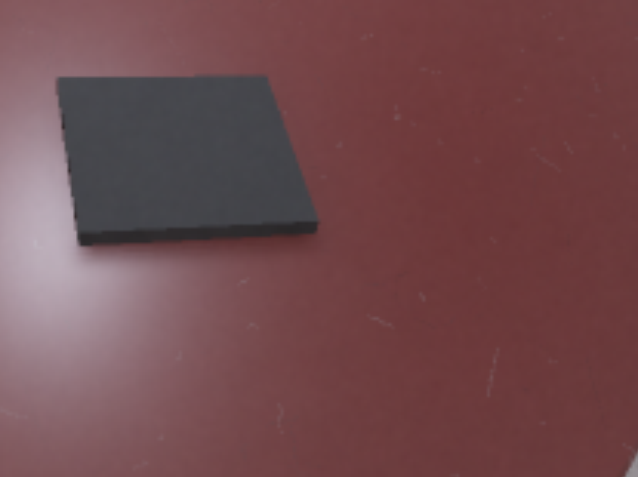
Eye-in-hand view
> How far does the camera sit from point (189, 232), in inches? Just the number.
13.8
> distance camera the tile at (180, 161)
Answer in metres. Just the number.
0.372
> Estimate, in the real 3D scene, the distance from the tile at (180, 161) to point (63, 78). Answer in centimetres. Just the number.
6.3
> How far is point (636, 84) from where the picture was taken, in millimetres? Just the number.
481
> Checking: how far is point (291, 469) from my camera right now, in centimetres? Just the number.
29.8
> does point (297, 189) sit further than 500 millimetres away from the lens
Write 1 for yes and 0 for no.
0
